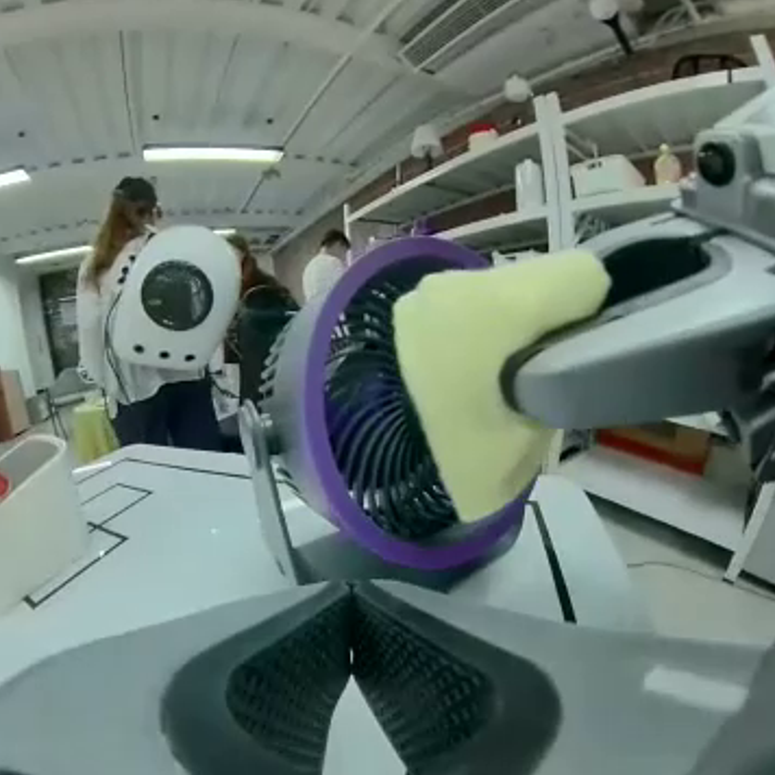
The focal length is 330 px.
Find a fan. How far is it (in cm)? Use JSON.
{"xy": [345, 368], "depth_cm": 15.7}
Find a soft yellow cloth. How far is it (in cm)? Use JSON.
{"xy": [462, 323], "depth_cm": 9.6}
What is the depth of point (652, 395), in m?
0.072
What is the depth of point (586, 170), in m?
1.009
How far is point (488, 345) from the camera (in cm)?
9.5
